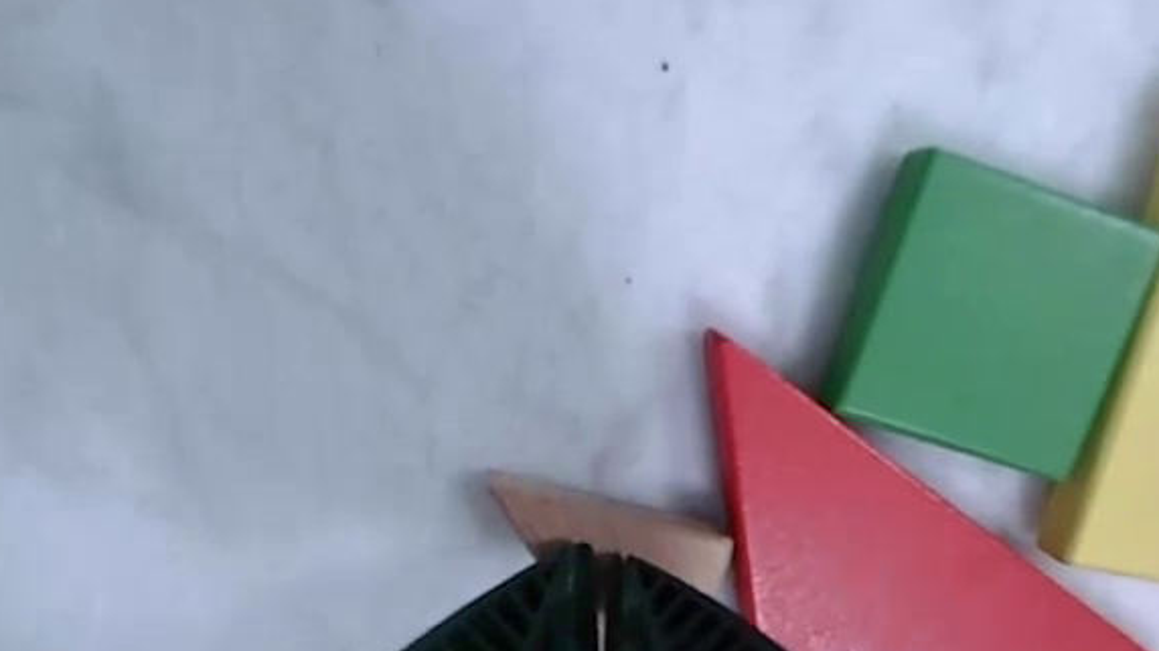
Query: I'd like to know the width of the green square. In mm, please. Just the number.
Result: 35
